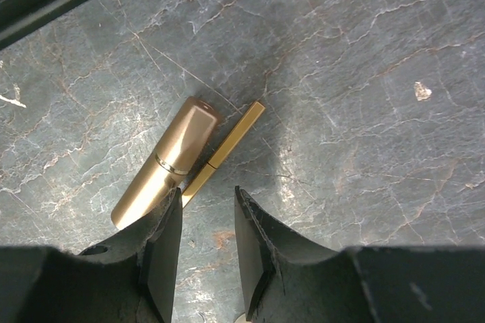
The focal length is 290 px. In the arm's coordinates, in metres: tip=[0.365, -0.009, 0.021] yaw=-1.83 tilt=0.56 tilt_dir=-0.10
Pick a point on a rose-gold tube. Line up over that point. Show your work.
Rose-gold tube: at (163, 171)
Going straight down, the gripper lands at: (210, 184)
Offset right in the picture: about -0.020 m
Offset up in the picture: about 0.014 m
Picture right, in the arm's axes = (cos(yaw), sin(yaw)) = (cos(-1.83), sin(-1.83)) = (-0.256, -0.967)
Picture up, in the arm's axes = (-sin(yaw), cos(yaw)) = (0.967, -0.256)
Move = offset right * picture right + offset up * picture up = -0.020 * (-0.256, -0.967) + 0.014 * (0.967, -0.256) = (0.019, 0.016) m
Goal = tip + move = (0.365, -0.009) + (0.019, 0.016) = (0.384, 0.007) m
Length of the move = sqrt(0.019^2 + 0.016^2) = 0.025 m
Lined up before the move (within 0.02 m)? 0.025 >= 0.02, so no
